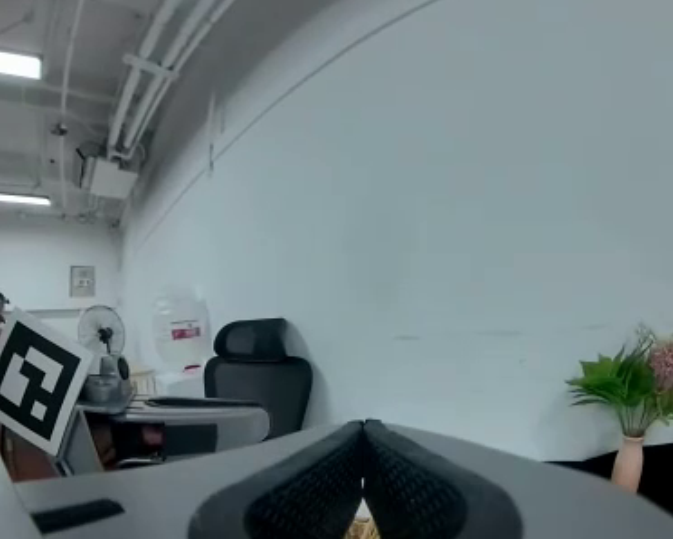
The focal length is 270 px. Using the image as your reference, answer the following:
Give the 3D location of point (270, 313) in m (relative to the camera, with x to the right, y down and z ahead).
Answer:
(-0.266, 0.176, 1.081)

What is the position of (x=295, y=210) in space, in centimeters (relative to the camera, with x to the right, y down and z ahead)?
(-15.3, -22.0, 101.6)

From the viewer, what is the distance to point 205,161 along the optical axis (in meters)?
1.639

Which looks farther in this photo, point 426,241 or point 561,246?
point 426,241

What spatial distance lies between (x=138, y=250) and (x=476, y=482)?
3.689 meters

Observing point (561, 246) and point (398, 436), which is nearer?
point (398, 436)

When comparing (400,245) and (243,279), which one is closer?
(400,245)

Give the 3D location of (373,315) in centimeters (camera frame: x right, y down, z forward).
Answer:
(10.5, 13.2, 76.3)

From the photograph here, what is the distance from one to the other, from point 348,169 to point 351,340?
21.48 inches

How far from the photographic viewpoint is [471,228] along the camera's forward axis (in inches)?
23.53

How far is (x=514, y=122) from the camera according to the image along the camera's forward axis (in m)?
0.532

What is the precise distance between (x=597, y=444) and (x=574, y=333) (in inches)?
10.06

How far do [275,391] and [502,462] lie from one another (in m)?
0.939

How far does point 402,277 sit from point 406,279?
1.2 centimetres

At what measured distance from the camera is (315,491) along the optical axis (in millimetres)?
75

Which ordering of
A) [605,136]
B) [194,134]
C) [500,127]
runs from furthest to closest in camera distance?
[194,134] → [500,127] → [605,136]

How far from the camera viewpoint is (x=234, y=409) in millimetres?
170

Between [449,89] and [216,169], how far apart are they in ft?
4.387

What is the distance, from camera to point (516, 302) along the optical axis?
1.696 ft

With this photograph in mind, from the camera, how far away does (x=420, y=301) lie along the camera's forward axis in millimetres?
672

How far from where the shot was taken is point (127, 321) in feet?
10.838

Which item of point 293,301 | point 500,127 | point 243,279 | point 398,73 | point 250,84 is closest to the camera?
point 500,127

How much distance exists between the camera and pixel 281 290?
3.420 ft
